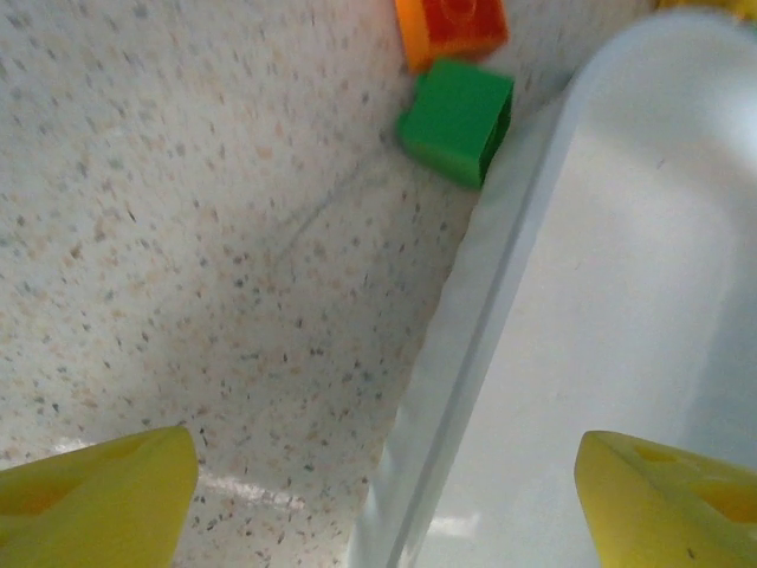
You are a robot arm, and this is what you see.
From the jaws, how far left or right is the small green plastic brick near (x=457, y=121), in centimetres?
Answer: right 2.4
Quick check: fingertips to the shallow white plastic tray near (x=615, y=295), along the approach axis, how far, in centimetres?
Answer: 11.5
Is the shallow white plastic tray near (x=615, y=295) left or right of the robot hand?
Answer: right
In the tool frame, what's the up-or-down component of the offset to the orange-red brick near (x=455, y=24) from the tool axis, in centimetres?
Answer: up 8.1
State the up/down offset of the small green plastic brick near (x=457, y=121) from the gripper's pointing line in the tool frame. I need it in centimetres.
Answer: up 5.0
Could you work out how far sideways the hand needs to shift to line up with the orange-red brick near (x=455, y=24), in centimetres?
Answer: right 2.5
After a 20 cm push forward along its pointing axis, is the end effector still shy of the orange-red brick near (x=455, y=24)? Answer yes or no.
Answer: No
